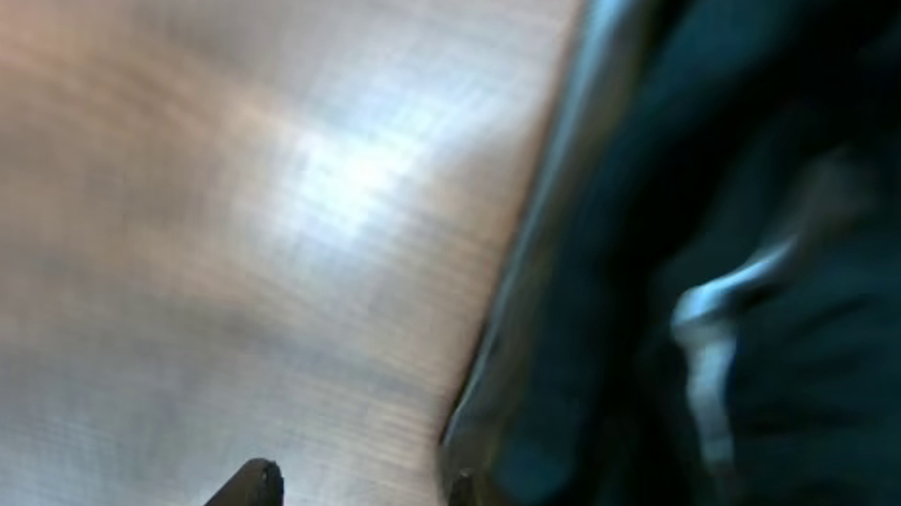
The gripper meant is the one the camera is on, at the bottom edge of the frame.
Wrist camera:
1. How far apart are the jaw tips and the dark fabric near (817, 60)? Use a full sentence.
From the end effector fingertips to the dark fabric it is 252 mm.
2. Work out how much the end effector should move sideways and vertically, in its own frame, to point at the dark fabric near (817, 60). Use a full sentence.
In the gripper's own frame, pointing the fingers straight at the dark fabric near (817, 60) calls for a shift of 173 mm to the right and 41 mm up.
